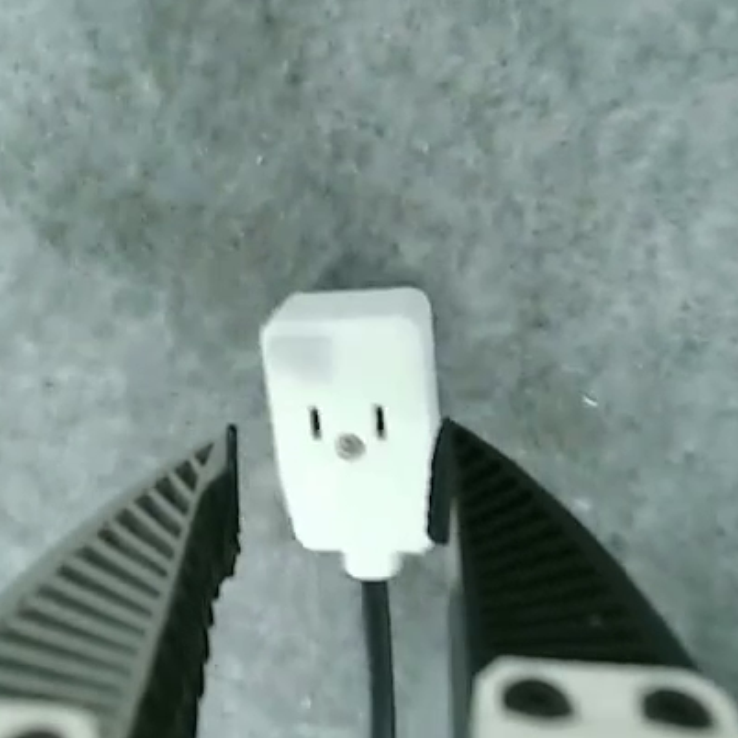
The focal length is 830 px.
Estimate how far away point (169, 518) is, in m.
0.105
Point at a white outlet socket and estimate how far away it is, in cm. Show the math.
Location: (353, 404)
Edge pixels: (343, 291), (364, 580)
Apparent size = sqrt((364 - 343)^2 + (580 - 291)^2) = 290 px
Physical size ≈ 6.3 cm
Distance from the camera = focal length * physical size / apparent size = 830 * 6.3 / 290 = 18.0 cm
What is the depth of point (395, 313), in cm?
16.0
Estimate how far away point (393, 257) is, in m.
0.168
